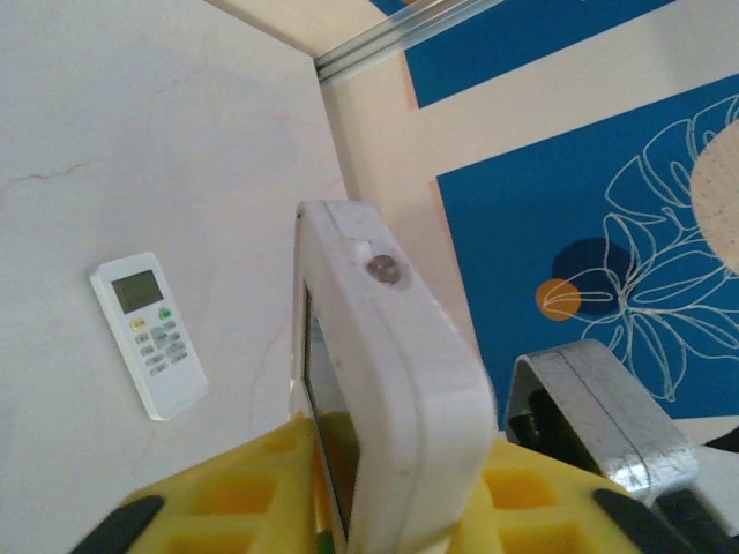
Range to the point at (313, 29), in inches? The point at (313, 29) sits about 26.3 inches away.
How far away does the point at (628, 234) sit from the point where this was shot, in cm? The camera is 61.1 centimetres from the point at (628, 234).
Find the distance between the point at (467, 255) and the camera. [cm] Estimated at 71.3 centimetres.
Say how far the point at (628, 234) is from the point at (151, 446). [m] I get 0.612 metres.
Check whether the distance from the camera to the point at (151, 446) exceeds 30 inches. No.
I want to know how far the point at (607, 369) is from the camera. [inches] Maybe 4.3 inches.
